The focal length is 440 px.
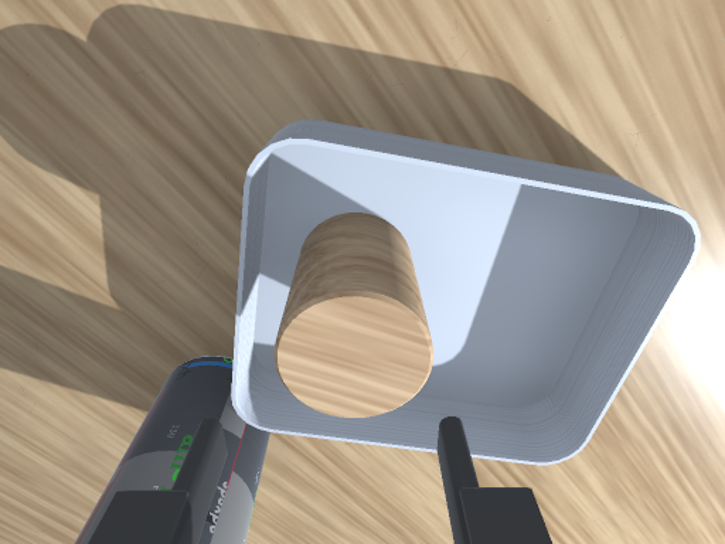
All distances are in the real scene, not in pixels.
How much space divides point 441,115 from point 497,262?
7.9 centimetres

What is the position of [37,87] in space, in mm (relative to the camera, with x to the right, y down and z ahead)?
(-139, -79, 189)

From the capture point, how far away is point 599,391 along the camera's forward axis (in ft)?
0.734

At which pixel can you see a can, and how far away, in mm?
(170, 444), 196 mm

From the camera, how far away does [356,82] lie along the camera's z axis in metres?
0.189

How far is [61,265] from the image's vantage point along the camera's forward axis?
0.229 metres

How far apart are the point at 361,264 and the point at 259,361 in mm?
122

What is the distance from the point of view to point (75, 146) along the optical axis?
20.1cm

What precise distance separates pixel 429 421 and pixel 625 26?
208 millimetres

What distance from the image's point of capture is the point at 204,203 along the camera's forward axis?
21.4cm

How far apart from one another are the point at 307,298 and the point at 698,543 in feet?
1.295

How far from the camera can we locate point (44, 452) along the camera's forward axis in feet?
0.959

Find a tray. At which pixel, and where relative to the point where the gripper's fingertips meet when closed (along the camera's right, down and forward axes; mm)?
(487, 281), offset (74, -43, 103)

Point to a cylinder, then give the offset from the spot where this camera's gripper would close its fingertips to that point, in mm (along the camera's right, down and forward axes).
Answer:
[354, 320], offset (6, -31, 21)

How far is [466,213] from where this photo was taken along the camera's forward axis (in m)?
0.214

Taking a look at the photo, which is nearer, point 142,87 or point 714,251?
point 142,87

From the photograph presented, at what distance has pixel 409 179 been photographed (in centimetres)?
20.6

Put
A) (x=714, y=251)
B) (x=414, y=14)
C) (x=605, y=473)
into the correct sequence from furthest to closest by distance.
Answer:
1. (x=605, y=473)
2. (x=714, y=251)
3. (x=414, y=14)

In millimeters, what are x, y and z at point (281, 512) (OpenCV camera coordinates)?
(-59, 175, 322)

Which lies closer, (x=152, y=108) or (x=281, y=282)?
(x=152, y=108)
